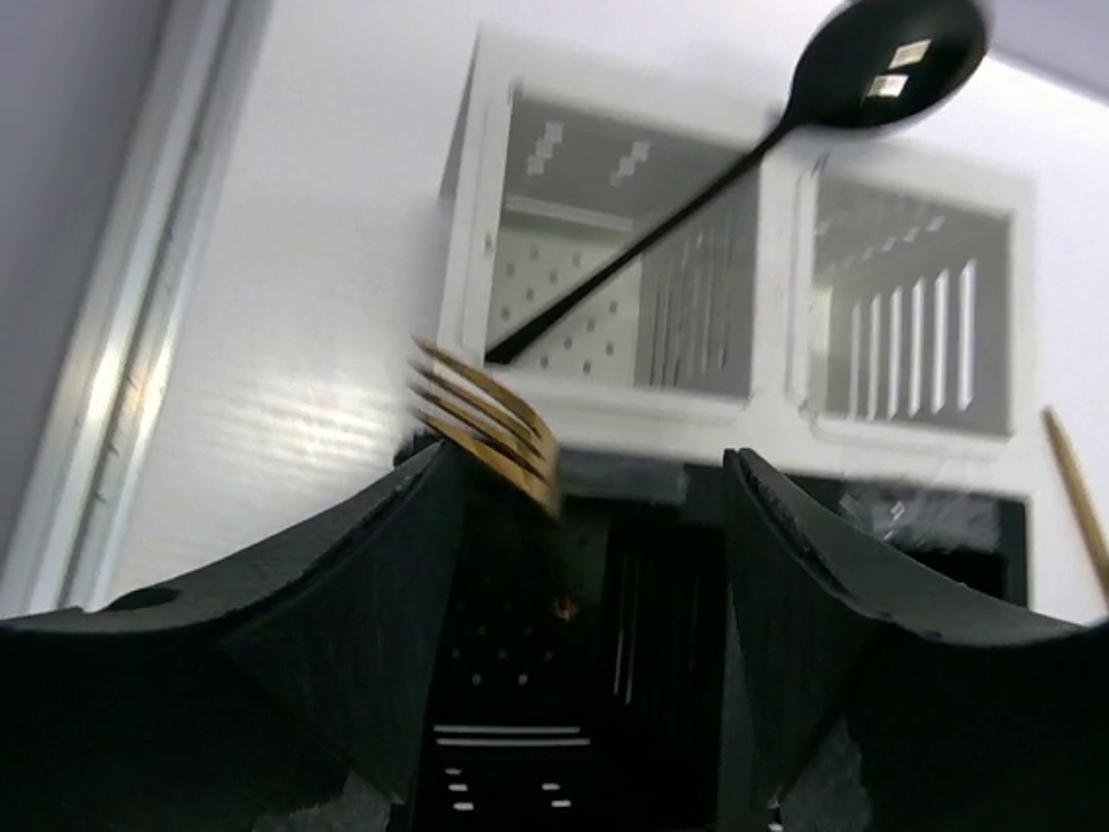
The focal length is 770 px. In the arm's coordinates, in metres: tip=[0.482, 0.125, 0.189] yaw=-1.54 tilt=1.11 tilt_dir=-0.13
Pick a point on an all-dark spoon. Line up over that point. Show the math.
All-dark spoon: pixel (887, 55)
Going straight down, the gripper lands at: (544, 473)
Gap right in the picture ≈ 0.082 m
Gap up in the picture ≈ 0.111 m
Picture right, in the arm's axes = (cos(yaw), sin(yaw)) = (cos(-1.54), sin(-1.54)) = (0.031, -1.000)
Picture up, in the arm's axes = (-sin(yaw), cos(yaw)) = (1.000, 0.031)
Move = gap right × picture right + gap up × picture up = 0.082 × (0.031, -1.000) + 0.111 × (1.000, 0.031) = (0.114, -0.079) m
Goal = tip + move = (0.482, 0.125) + (0.114, -0.079) = (0.596, 0.046) m
Length of the move = √(0.114² + (-0.079)²) = 0.139 m
Lined up before moving (within 0.02 m)? 0.139 ≥ 0.02, so no
